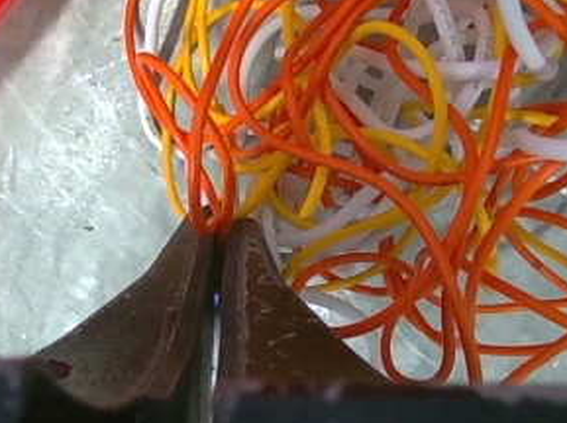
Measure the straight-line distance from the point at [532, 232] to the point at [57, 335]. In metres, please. It comes to 0.118 metres.
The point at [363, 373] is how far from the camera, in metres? The point at [363, 373] sits about 0.078 metres away.
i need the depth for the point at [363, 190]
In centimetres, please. Estimated at 14.0 centimetres.
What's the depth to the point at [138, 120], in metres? Estimated at 0.172 metres.
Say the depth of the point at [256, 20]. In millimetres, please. It's 130 millimetres away.
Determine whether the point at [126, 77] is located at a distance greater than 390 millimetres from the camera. No
